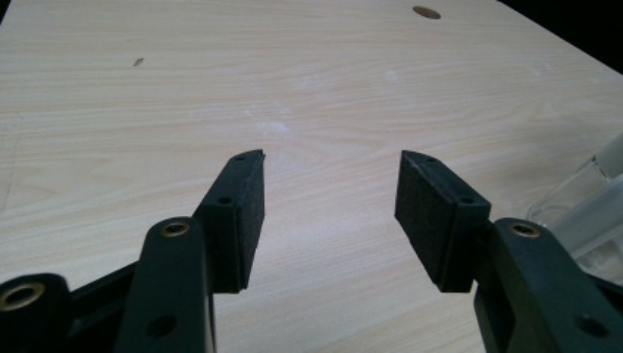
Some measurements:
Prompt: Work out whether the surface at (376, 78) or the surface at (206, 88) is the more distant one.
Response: the surface at (376, 78)

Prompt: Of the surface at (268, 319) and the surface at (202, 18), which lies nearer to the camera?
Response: the surface at (268, 319)

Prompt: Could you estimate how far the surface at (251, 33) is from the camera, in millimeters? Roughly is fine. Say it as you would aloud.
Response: three hundred seventy millimetres

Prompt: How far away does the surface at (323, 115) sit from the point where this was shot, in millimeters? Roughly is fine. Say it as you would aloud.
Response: two hundred ninety-three millimetres

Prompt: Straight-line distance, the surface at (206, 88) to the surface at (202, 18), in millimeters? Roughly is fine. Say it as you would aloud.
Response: one hundred forty millimetres

